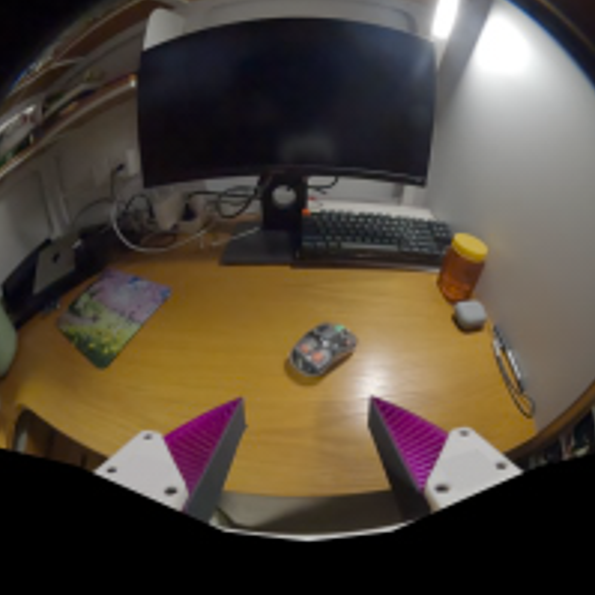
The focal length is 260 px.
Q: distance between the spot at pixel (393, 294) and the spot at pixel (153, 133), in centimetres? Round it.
approximately 56 centimetres
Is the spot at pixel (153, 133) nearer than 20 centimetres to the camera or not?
nope
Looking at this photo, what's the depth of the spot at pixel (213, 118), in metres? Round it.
approximately 0.36 metres
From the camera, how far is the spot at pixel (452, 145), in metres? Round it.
approximately 0.47 metres
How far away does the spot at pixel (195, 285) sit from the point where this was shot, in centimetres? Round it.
approximately 48 centimetres
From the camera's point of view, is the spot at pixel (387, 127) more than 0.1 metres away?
yep
